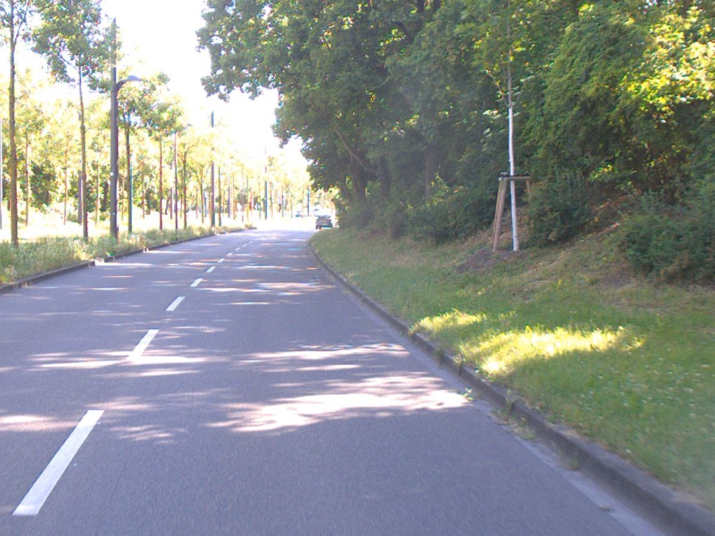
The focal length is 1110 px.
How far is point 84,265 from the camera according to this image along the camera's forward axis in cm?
2906

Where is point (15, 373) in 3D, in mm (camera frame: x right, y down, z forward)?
(-3224, 955, 10333)

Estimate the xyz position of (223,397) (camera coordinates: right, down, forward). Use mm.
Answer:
(-1141, 1051, 9423)

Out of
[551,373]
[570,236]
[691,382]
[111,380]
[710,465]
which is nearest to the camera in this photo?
[710,465]

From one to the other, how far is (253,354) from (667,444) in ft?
20.6

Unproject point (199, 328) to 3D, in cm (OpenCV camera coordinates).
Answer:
(-214, 79, 1501)

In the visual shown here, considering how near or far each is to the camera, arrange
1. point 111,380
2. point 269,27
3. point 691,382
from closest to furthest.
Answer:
point 691,382, point 111,380, point 269,27

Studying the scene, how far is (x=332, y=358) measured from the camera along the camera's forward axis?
12.1 metres

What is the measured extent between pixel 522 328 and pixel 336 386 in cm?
292

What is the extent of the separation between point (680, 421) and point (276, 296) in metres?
13.9

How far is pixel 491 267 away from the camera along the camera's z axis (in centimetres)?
1864

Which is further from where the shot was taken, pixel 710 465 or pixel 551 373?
pixel 551 373

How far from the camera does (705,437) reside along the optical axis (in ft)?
21.8

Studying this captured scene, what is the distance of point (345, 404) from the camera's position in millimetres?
9228

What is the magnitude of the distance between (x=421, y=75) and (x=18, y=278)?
9248 millimetres

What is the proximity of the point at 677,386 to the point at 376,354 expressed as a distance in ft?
15.2

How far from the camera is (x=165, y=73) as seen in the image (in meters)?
46.2

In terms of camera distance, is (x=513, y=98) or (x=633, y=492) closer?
(x=633, y=492)

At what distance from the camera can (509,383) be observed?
31.4ft

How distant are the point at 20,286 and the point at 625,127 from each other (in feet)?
37.9

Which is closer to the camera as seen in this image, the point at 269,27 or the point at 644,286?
the point at 644,286

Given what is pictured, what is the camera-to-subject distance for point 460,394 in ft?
32.3

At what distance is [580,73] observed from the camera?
16838mm
